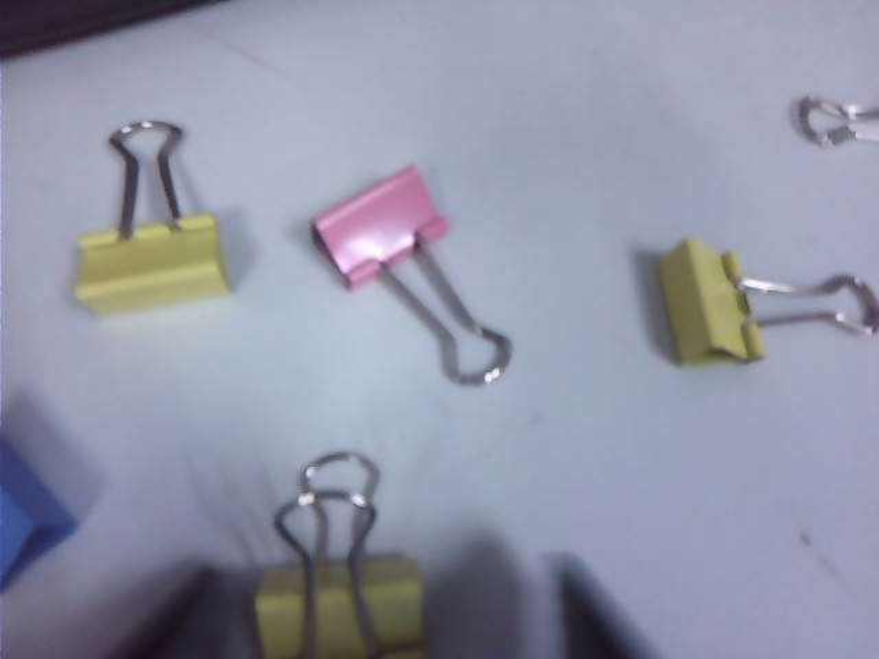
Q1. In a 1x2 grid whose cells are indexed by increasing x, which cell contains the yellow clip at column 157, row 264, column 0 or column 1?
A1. column 0

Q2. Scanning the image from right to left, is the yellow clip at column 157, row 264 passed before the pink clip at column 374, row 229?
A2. no

